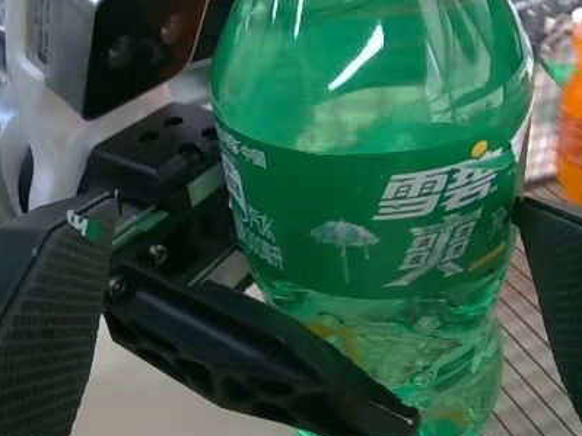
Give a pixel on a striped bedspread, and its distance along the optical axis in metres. I don't see any striped bedspread in this image.
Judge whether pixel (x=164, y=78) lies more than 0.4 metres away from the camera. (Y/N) N
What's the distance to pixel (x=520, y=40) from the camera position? It's about 0.093 metres away.
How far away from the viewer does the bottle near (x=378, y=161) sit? Looks like 0.086 metres.
